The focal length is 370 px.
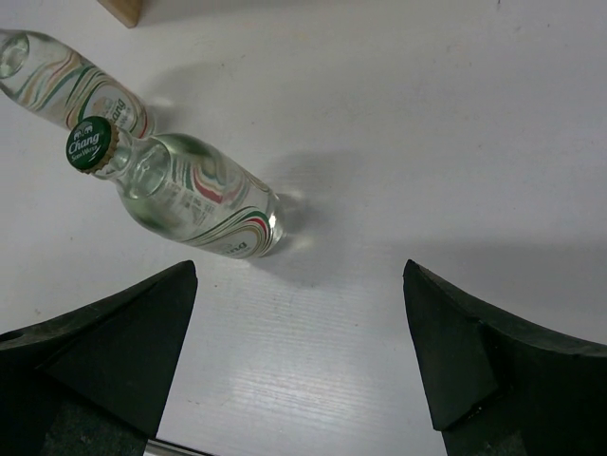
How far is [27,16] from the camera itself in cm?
53.8

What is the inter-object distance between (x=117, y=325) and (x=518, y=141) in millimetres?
271

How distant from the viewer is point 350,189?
0.30m

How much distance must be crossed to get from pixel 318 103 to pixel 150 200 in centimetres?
18.6

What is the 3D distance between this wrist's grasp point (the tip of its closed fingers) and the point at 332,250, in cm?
14.2

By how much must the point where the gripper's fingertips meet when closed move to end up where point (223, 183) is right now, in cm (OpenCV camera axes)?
(-4.6, -4.3, 6.7)

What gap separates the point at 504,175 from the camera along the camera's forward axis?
25.8 centimetres

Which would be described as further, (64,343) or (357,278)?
(357,278)

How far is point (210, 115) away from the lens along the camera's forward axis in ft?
1.21

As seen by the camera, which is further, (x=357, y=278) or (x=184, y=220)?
(x=357, y=278)

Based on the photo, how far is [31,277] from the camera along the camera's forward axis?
0.40m

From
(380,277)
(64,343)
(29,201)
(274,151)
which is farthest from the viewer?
(29,201)

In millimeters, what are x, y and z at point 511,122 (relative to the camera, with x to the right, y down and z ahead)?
(143, -74, 265)

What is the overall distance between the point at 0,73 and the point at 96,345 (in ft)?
0.95

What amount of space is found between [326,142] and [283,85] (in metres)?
0.08

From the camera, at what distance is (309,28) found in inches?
13.79

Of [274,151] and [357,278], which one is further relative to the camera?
[274,151]

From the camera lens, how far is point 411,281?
0.452 feet

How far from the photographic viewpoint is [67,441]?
77mm

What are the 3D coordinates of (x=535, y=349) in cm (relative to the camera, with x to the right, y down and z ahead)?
(3.9, 2.1, 6.4)

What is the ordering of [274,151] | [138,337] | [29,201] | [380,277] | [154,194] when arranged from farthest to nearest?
[29,201]
[274,151]
[380,277]
[154,194]
[138,337]

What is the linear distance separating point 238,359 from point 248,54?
0.939ft

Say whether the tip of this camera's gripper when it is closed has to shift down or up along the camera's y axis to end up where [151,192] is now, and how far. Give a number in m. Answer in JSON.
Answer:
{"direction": "up", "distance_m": 0.036}

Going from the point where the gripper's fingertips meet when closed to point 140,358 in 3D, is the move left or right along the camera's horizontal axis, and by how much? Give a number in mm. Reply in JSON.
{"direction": "left", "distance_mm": 42}

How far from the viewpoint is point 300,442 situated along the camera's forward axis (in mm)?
264

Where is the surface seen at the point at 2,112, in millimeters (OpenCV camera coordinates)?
(-421, -154, 502)

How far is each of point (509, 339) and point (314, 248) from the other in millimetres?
225
